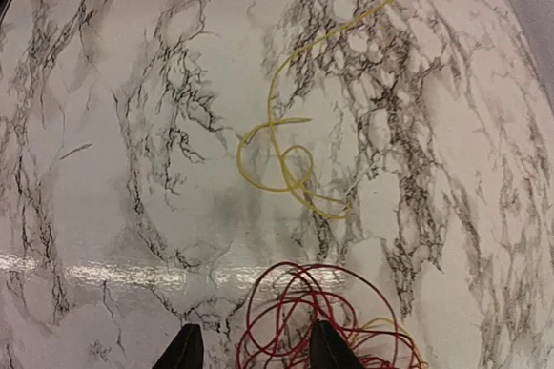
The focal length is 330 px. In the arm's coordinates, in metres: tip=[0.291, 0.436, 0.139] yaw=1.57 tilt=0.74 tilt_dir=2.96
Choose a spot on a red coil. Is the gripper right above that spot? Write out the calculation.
Red coil: at (377, 365)
Where the gripper would land: (225, 296)
Offset right in the image ≈ 0.119 m
Offset up in the image ≈ -0.067 m
Image right, in the arm's axes = (cos(yaw), sin(yaw)) = (cos(1.57), sin(1.57)) = (0.001, 1.000)
Image up, in the arm's axes = (-sin(yaw), cos(yaw)) = (-1.000, 0.001)
Move = offset right * image right + offset up * image up = 0.119 * (0.001, 1.000) + (-0.067) * (-1.000, 0.001) = (0.067, 0.119) m
Target = tip + move = (0.291, 0.436) + (0.067, 0.119) = (0.358, 0.555) m
Length of the move = sqrt(0.067^2 + 0.119^2) = 0.137 m
Lined up (within 0.02 m)? 0.137 >= 0.02, so no
